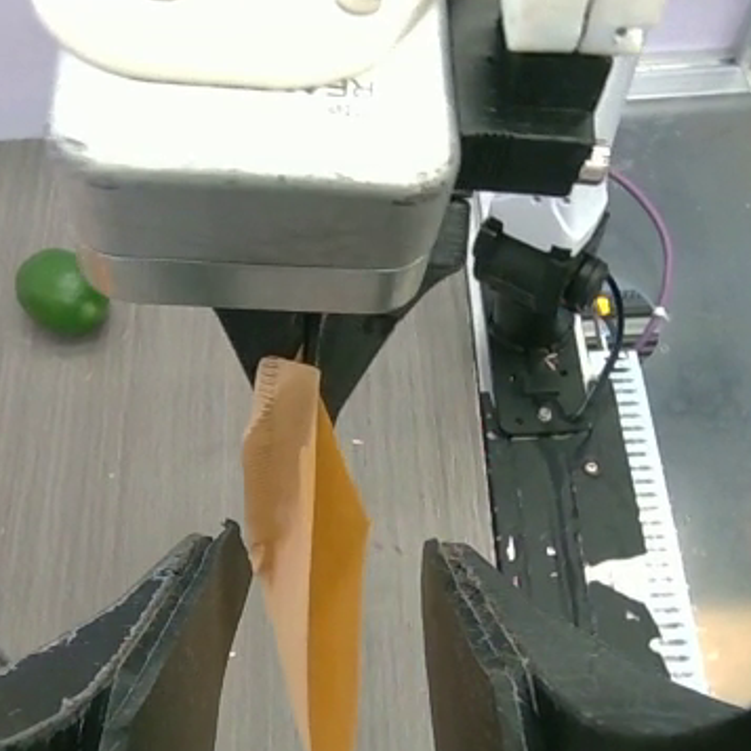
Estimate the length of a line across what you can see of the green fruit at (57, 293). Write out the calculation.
Physical size ≈ 7.7 cm
Opposite edges: (29, 256), (88, 333)
Size in pixels = √((88 − 29)² + (333 − 256)²) = 97 px
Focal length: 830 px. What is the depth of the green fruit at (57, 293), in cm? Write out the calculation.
Distance = focal length × physical size ÷ size in pixels = 830 × 7.7 ÷ 97 = 65.9 cm
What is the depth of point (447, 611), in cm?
11.0
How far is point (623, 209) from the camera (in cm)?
73.0
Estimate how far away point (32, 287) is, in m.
0.665
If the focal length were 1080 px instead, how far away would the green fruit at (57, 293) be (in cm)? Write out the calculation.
Distance = focal length × physical size ÷ size in pixels = 1080 × 7.7 ÷ 97 = 85.7 cm
